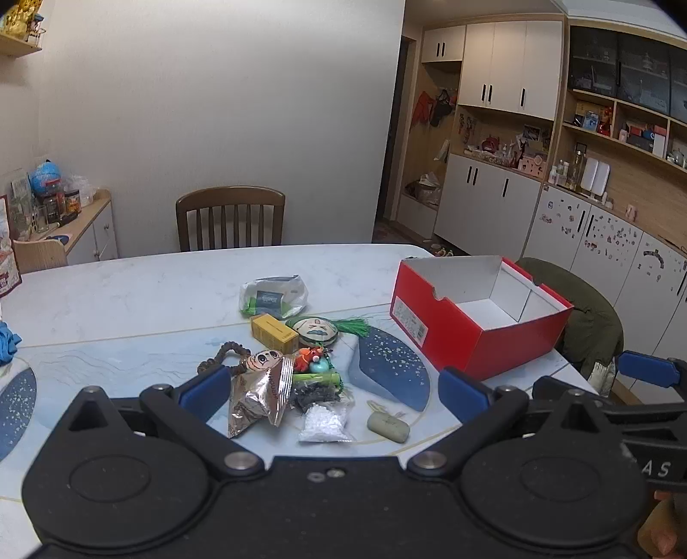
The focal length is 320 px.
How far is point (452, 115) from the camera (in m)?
2.72
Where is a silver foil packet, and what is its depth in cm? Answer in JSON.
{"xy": [261, 393], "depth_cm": 32.5}
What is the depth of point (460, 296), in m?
0.64
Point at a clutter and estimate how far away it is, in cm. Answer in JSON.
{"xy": [382, 424], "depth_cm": 35.0}
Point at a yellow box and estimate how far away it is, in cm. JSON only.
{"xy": [268, 330], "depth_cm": 45.2}
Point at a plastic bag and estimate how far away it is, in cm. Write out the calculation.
Position in the image: (282, 297)
Opposite edges: (239, 302), (307, 295)
Size in the image = sqrt((307 - 239)**2 + (302 - 295)**2) = 68 px
True size ~ 11.6 cm
Distance from the camera = focal length * true size / size in the image = 320 * 11.6 / 68 = 54.6 cm
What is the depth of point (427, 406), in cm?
39.8
